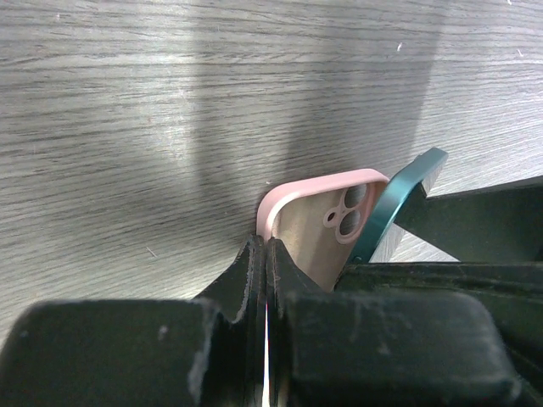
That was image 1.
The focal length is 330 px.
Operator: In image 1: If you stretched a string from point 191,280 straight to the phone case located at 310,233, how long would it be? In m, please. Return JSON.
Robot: {"value_m": 0.063}
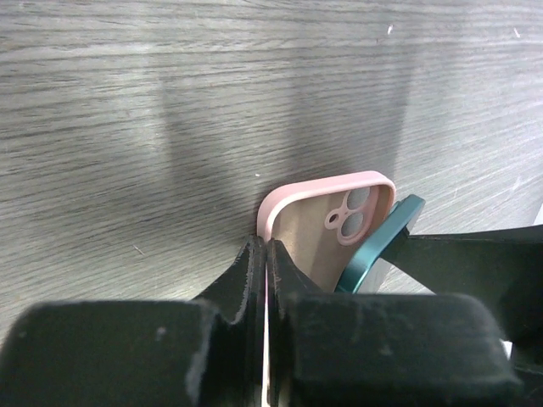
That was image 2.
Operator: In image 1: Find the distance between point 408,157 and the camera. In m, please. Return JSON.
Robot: {"value_m": 0.199}
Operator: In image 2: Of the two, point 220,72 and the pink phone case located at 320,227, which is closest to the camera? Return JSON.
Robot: {"value": "point 220,72"}
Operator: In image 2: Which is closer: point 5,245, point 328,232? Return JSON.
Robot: {"value": "point 5,245"}
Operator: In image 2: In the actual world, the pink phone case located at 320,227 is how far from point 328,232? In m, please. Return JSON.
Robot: {"value_m": 0.007}
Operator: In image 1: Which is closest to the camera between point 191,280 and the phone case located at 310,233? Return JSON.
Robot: {"value": "point 191,280"}
